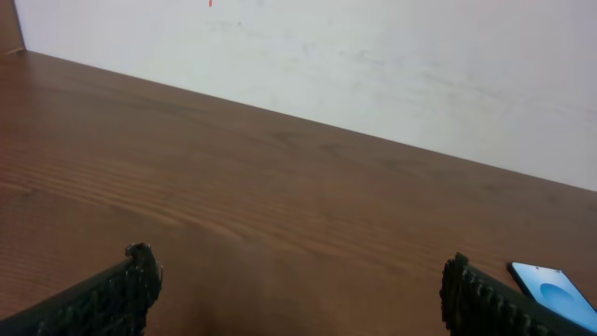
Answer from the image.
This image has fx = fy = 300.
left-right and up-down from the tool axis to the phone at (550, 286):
Right: 296 mm, down: 209 mm.
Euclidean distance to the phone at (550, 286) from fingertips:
408 mm.
